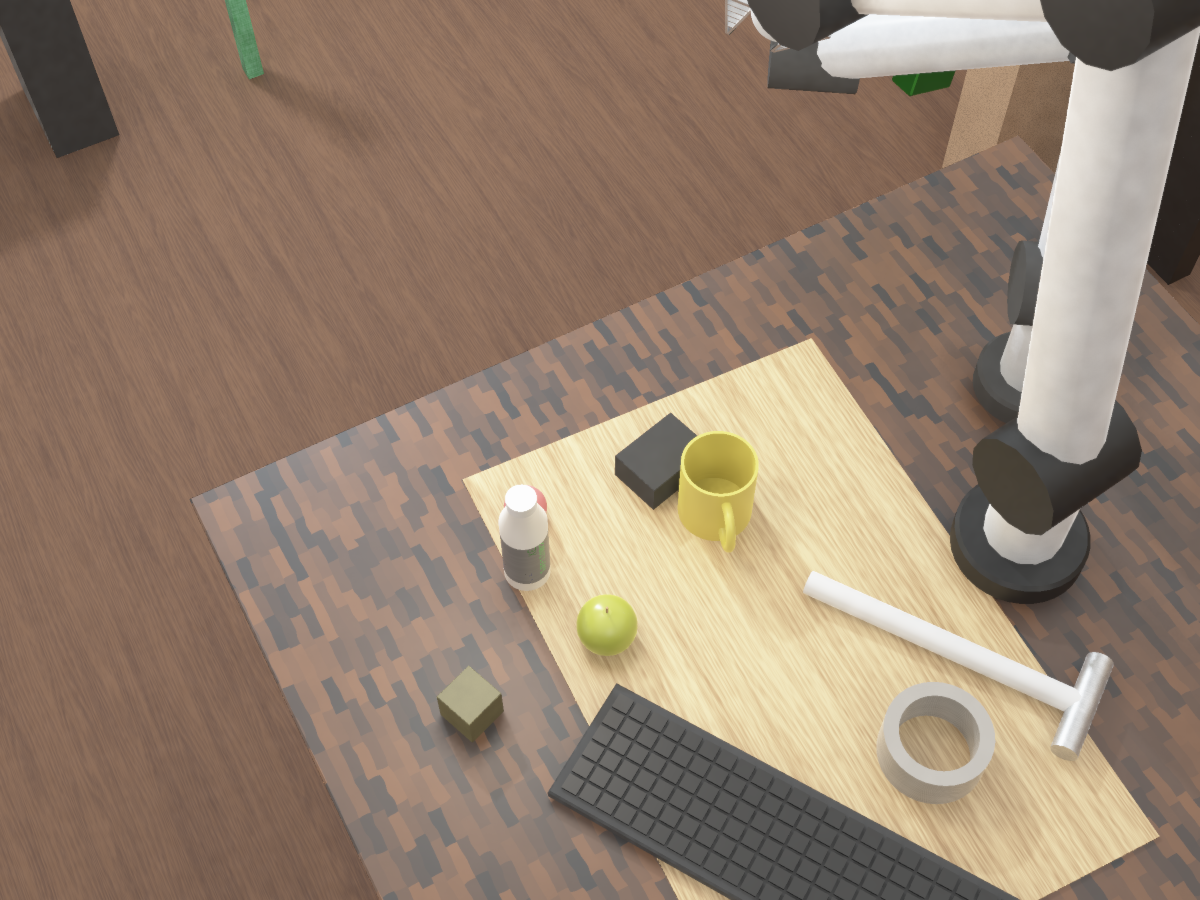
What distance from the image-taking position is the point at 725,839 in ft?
4.733

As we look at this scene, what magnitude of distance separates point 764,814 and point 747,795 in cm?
2.4

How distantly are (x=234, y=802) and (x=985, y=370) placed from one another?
4.049 feet

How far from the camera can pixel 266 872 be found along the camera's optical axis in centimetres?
218.0

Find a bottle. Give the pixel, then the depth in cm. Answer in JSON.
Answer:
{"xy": [524, 539], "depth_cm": 151.6}

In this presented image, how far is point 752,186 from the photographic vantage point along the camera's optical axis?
9.427 feet

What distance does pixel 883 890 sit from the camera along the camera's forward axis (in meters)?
1.419

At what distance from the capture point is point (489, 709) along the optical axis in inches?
58.94

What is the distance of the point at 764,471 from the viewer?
1.681 metres

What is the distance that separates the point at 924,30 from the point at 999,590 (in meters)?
0.562

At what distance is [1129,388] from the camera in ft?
5.714

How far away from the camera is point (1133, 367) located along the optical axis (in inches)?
69.18

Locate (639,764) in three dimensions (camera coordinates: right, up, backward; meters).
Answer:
(0.038, -0.299, -1.483)

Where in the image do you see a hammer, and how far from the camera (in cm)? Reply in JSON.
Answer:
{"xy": [983, 661], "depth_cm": 153.2}

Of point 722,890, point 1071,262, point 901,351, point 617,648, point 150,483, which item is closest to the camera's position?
point 1071,262

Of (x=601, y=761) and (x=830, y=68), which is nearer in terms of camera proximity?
(x=601, y=761)

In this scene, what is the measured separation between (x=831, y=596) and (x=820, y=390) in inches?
10.65

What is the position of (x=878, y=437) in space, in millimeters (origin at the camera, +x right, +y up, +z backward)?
(304, 14, -1704)

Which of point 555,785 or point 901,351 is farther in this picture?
point 901,351
